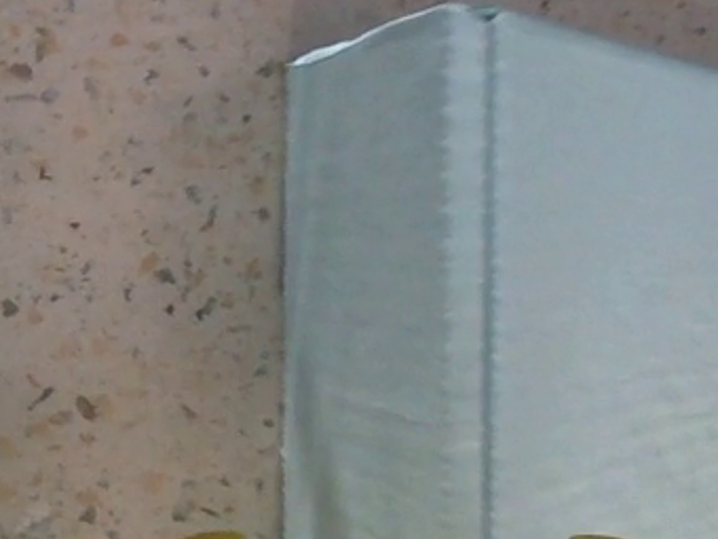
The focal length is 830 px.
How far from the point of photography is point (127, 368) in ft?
0.386

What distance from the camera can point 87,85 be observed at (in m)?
0.113

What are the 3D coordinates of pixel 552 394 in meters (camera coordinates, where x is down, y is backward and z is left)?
(0.017, -0.112, -0.027)

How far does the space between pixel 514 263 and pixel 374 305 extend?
20 millimetres

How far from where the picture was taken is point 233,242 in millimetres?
127

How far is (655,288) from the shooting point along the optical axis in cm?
12.7

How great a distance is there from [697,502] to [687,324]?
3.0cm

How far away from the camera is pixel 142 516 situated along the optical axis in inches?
4.70

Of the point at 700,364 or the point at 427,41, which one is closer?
the point at 427,41

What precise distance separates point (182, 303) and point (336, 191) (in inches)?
1.11

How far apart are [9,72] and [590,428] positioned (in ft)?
0.303

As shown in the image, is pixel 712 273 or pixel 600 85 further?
pixel 712 273

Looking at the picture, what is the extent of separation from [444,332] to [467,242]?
12mm

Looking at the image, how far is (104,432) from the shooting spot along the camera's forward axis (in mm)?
116

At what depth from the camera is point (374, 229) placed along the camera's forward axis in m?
0.113

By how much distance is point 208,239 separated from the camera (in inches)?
4.91

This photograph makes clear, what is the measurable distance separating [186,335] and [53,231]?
24 millimetres

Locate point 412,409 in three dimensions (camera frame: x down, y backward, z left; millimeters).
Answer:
(18, -107, -7)

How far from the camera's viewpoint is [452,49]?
0.329 feet

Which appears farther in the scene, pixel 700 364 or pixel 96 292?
pixel 700 364

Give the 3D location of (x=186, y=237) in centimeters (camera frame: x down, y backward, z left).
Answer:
(-0.5, -12.3, 2.5)
